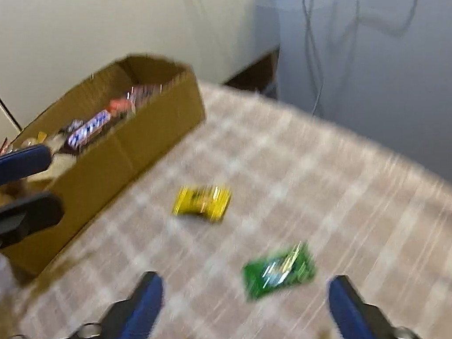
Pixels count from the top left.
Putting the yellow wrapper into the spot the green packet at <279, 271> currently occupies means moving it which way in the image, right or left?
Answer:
right
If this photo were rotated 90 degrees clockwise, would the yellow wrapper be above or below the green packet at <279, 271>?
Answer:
above
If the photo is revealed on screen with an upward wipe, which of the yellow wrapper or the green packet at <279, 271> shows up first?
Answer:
the green packet
